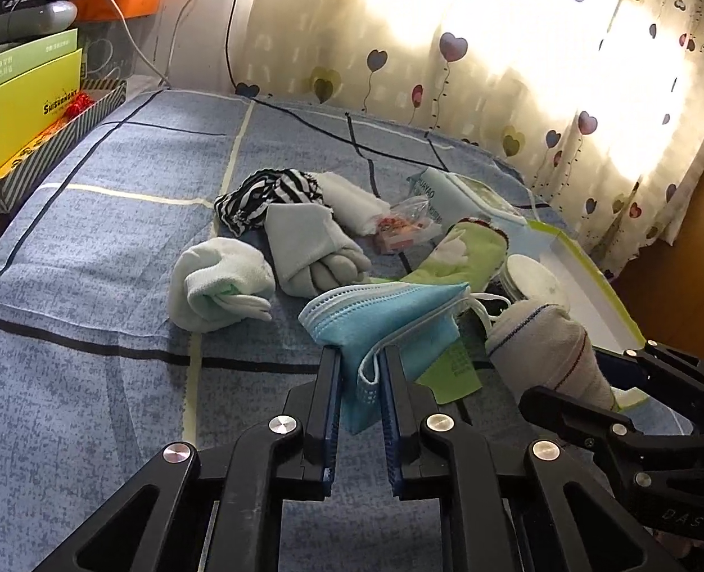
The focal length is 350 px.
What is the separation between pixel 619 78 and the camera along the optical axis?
22.37 inches

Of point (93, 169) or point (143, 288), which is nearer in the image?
point (143, 288)

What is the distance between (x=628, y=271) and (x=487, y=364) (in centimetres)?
106.9

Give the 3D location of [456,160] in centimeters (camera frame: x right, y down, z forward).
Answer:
(19.5, -23.2, 59.3)

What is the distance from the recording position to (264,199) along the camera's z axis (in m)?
0.26

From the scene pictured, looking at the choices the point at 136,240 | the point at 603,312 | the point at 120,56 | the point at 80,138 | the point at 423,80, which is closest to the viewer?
the point at 136,240

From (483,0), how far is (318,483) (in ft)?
2.62

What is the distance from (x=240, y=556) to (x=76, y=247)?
0.818 ft

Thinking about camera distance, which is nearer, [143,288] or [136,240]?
[143,288]

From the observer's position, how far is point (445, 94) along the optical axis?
64.8 centimetres

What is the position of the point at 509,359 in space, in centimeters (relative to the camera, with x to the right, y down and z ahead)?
(7.3, 3.5, 14.7)

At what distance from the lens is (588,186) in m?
0.78

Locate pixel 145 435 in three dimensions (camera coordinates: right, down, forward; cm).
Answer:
(-10.3, 7.6, 13.9)

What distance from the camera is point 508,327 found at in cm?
14.9

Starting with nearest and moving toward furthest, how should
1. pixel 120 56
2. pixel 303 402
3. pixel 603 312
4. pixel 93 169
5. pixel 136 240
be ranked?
pixel 303 402 → pixel 136 240 → pixel 93 169 → pixel 603 312 → pixel 120 56

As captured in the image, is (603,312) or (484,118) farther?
(484,118)

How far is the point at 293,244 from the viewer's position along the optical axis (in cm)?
22.9

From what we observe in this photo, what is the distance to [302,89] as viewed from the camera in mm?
567

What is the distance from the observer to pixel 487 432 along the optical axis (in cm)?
20.7

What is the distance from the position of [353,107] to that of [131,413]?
63.1 cm

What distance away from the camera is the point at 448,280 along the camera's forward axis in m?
0.23

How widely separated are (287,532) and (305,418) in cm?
9.7

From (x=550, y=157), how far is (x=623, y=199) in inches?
14.94
